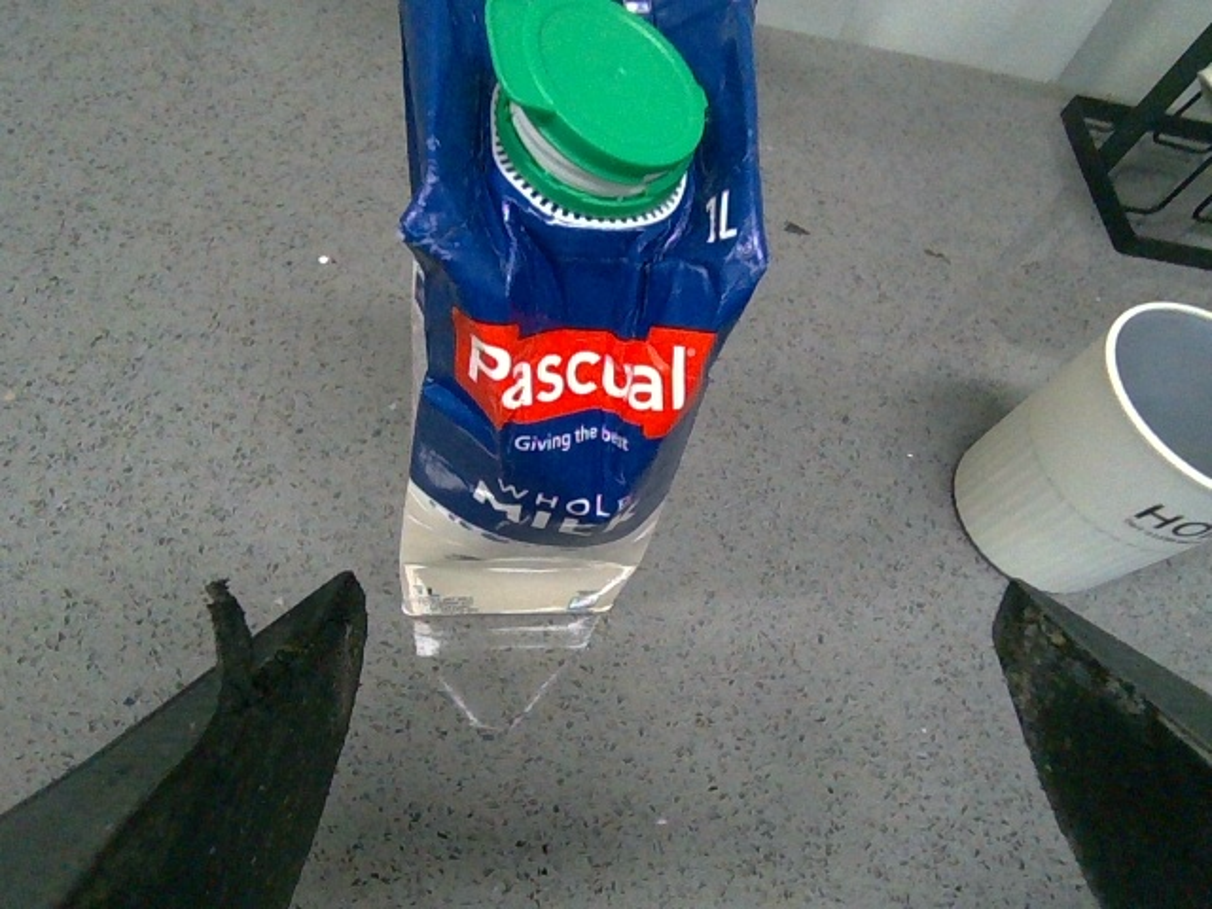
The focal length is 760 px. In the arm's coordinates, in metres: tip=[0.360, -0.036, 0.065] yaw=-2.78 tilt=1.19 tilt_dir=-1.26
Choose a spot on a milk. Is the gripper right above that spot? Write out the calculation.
Milk: pixel (578, 322)
Going straight down, the gripper lands at: (554, 856)
Gap right in the image: about -0.016 m (measured in the arm's xy plane; from this camera angle, the point appears right of the landing spot)
Gap up in the image: about 0.046 m
Image right, in the arm's axes = (cos(yaw), sin(yaw)) = (cos(-2.78), sin(-2.78)) = (-0.935, -0.354)
Image up, in the arm's axes = (-sin(yaw), cos(yaw)) = (0.354, -0.935)
Move = gap right * image right + gap up * image up = -0.016 * (-0.935, -0.354) + 0.046 * (0.354, -0.935) = (0.031, -0.037) m
New position = tip + move = (0.360, -0.036) + (0.031, -0.037) = (0.391, -0.073) m
Distance to move = sqrt(0.031^2 + (-0.037)^2) = 0.048 m
Lined up (within 0.02 m)? 0.048 >= 0.02, so no
